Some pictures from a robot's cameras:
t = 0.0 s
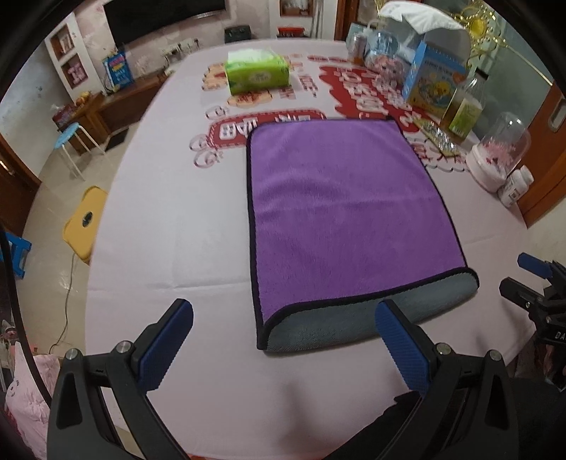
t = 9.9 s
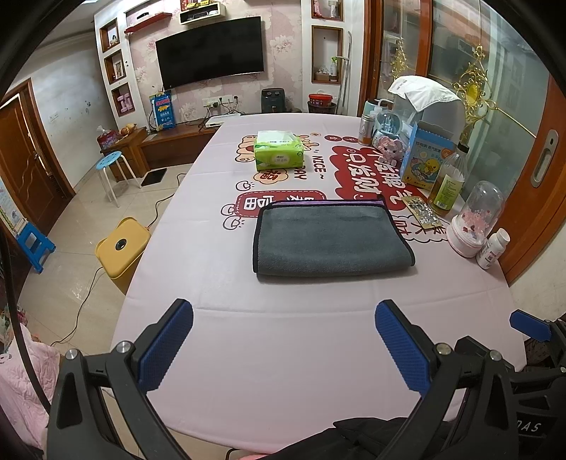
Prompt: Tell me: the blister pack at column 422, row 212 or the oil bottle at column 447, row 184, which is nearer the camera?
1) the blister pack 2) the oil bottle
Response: 2

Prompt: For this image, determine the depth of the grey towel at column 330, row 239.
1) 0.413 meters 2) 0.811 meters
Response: 1

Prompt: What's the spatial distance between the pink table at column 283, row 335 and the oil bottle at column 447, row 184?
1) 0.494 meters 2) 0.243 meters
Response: 1

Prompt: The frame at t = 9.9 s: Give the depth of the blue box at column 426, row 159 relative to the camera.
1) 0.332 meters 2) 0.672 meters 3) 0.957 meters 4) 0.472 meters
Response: 4

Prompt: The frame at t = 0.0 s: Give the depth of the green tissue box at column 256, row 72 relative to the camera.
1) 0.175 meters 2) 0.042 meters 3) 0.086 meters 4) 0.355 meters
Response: 4

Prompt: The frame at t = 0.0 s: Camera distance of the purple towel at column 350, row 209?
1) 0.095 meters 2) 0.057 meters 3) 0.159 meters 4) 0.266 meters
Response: 4

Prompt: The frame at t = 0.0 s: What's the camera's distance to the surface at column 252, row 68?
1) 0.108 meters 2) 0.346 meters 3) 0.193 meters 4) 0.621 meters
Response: 2

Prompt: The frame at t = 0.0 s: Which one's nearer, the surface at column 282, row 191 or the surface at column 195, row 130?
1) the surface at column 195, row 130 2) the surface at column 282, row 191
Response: 2

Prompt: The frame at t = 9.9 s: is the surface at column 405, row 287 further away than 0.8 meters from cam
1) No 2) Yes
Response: 1

